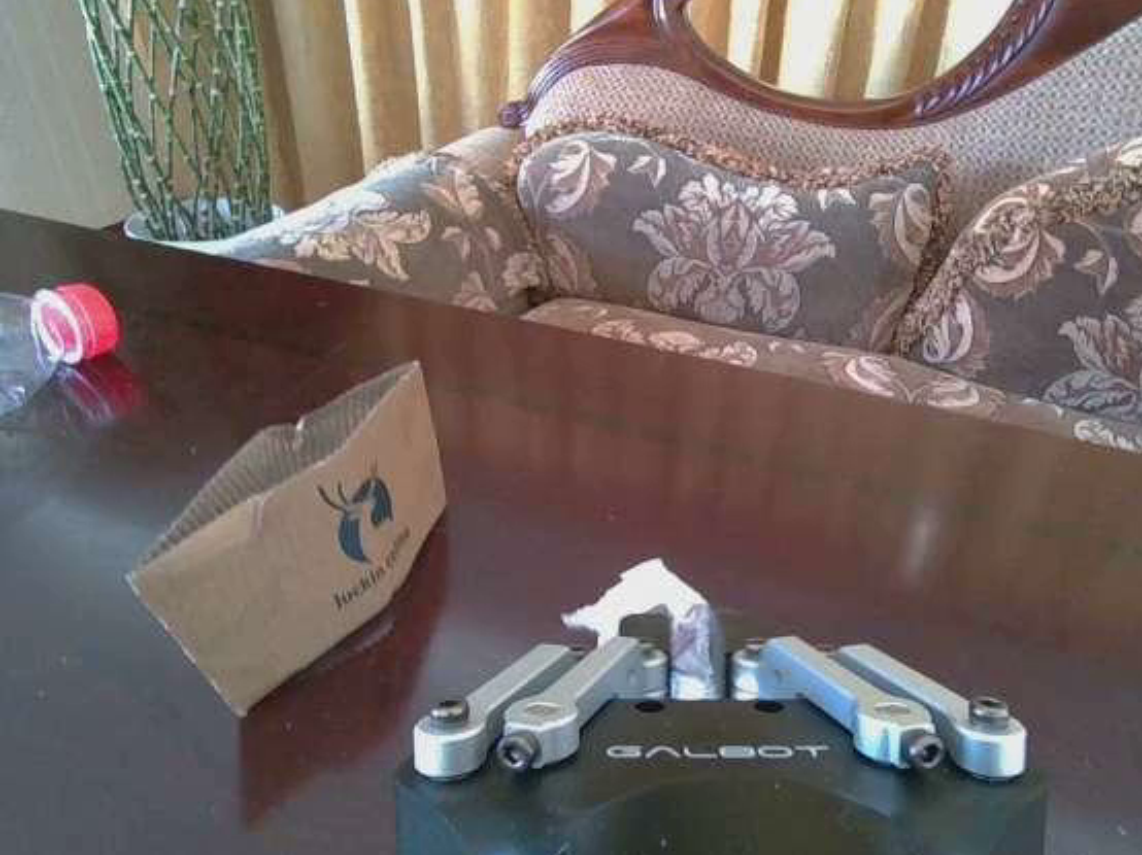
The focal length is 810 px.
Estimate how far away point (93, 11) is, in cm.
152.1
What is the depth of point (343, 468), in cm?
22.4
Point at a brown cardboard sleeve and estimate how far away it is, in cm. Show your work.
Position in the image: (299, 532)
Edges: (247, 444), (383, 606)
Size in pixels = sqrt((383 - 247)^2 + (606 - 444)^2) = 212 px
True size: about 6.2 cm
Distance = focal length * true size / size in pixels = 810 * 6.2 / 212 = 23.7 cm
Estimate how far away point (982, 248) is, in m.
1.168
